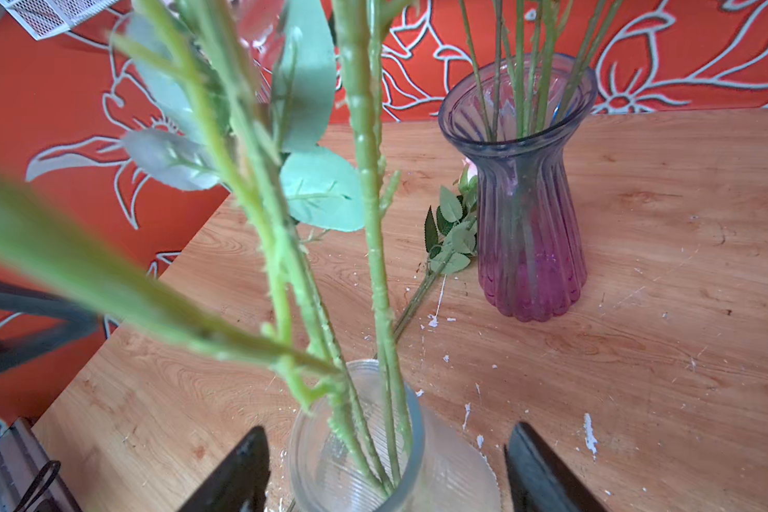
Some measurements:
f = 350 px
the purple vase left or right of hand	right
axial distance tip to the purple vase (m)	0.199
